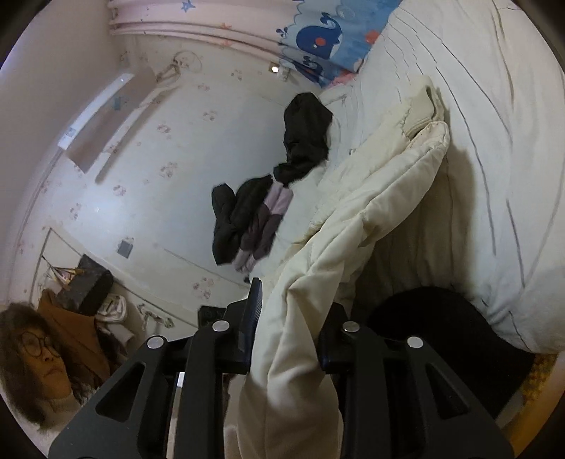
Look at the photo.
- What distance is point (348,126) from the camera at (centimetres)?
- 88.6 cm from the camera.
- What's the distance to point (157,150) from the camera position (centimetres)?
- It's roughly 129.0 cm from the lens.
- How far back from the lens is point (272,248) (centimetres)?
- It's about 86.0 cm away.
